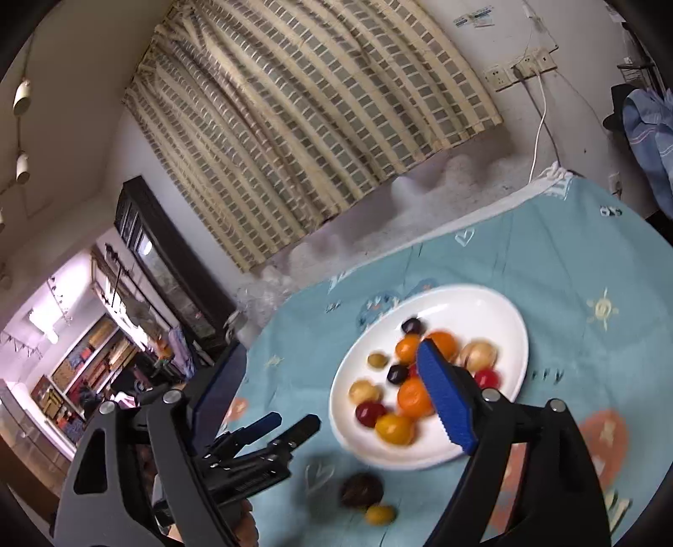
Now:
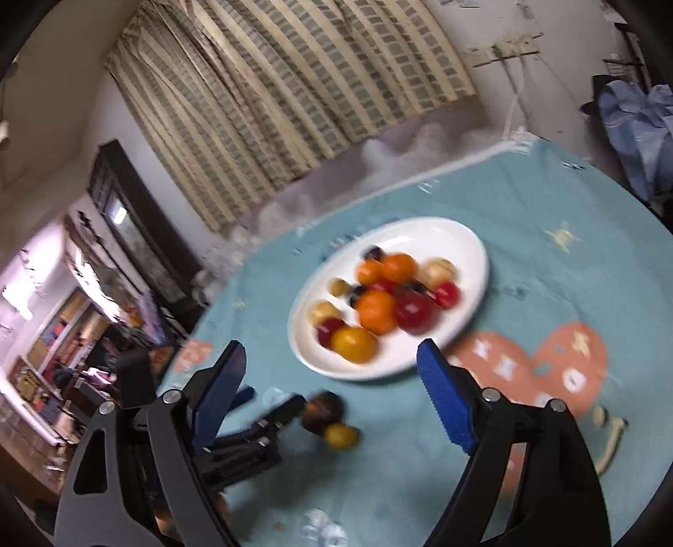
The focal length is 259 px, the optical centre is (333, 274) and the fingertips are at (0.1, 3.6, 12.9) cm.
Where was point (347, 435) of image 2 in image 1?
[386, 514]
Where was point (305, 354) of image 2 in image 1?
[344, 435]
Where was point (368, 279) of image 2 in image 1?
[408, 356]
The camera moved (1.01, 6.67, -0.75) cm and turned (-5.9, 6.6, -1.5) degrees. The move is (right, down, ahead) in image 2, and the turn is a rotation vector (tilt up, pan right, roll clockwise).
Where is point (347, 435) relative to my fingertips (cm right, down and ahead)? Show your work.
Same point in image 1: (386, 514)
Lens distortion: too large to triangulate
Depth ≈ 18.8 cm
Right of the camera ≈ 1.2 cm
Down from the camera ≈ 13.5 cm
From the fingertips = (right, down, depth) - fingertips = (1.2, 13.5, 18.8) - (0.1, 3.6, 12.9) = (1.1, 9.9, 5.9) cm
Between the fingers? no
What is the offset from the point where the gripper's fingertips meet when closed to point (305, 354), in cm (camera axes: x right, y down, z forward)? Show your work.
Same point in image 1: (344, 435)
Lens distortion: too large to triangulate
Depth ≈ 28.2 cm
Right of the camera ≈ -3.2 cm
Down from the camera ≈ 9.0 cm
From the fingertips = (right, down, depth) - fingertips = (-3.2, 9.0, 28.2) - (0.1, 3.6, 12.9) = (-3.3, 5.4, 15.3) cm
Between the fingers? no
